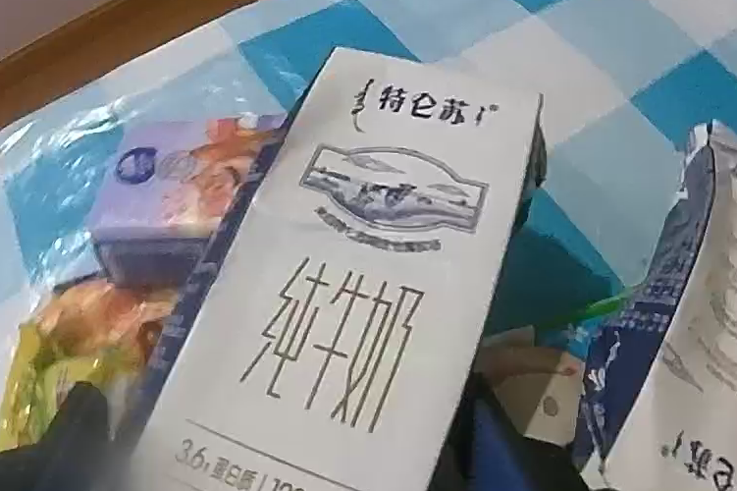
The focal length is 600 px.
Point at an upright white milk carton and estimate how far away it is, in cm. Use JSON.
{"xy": [338, 319], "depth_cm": 11.1}
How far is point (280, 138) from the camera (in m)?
0.136
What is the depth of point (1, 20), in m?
1.110
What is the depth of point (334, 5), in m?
0.246
